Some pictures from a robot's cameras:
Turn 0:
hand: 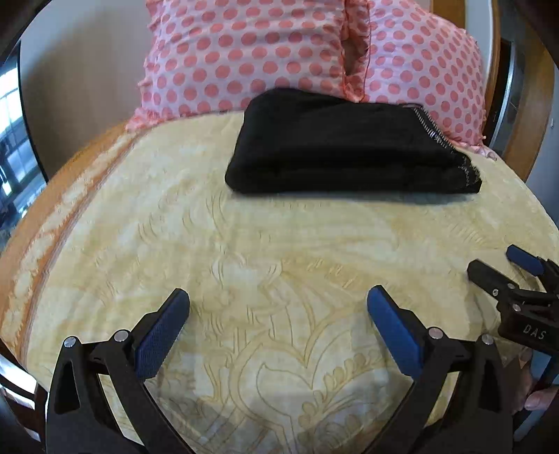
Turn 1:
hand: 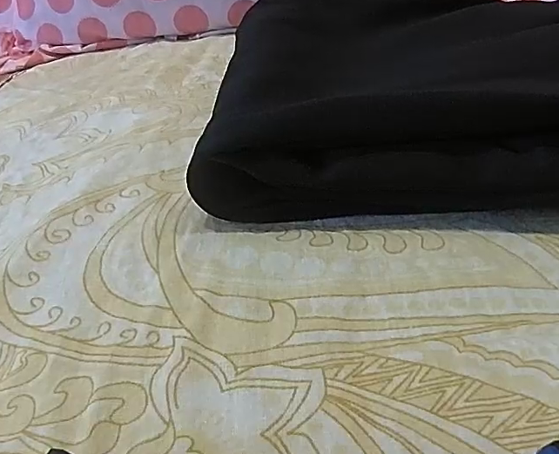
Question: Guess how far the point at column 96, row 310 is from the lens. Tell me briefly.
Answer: It's about 6.1 inches away.

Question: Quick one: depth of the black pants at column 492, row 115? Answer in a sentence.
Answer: The black pants at column 492, row 115 sit about 6.9 inches away.

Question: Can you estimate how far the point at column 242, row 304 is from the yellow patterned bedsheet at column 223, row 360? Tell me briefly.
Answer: Approximately 0.9 inches.

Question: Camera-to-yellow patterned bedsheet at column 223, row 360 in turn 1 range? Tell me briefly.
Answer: It's roughly 5.4 inches from the lens.

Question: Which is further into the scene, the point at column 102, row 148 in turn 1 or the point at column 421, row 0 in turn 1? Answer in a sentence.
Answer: My answer is the point at column 421, row 0 in turn 1.

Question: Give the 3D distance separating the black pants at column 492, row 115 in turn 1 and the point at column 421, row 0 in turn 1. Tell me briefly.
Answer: Looks like 6.8 inches.

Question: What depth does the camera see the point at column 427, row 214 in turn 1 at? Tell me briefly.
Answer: 7.4 inches, roughly.

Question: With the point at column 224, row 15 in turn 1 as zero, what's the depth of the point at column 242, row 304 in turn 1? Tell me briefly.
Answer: -10.4 inches.

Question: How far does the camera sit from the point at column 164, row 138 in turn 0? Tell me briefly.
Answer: 11.7 inches, roughly.

